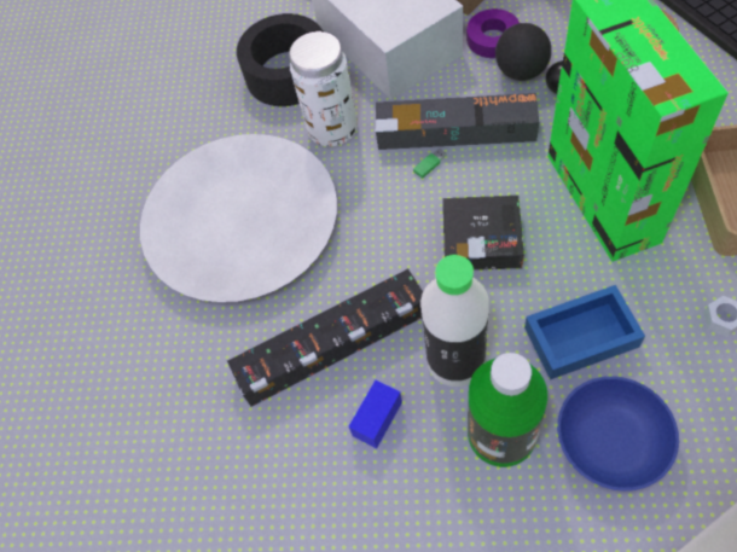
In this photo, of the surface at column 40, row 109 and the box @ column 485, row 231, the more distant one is the surface at column 40, row 109.
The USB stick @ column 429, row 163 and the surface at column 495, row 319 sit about 20.8 cm from each other.
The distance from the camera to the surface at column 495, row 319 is 77.9 cm.
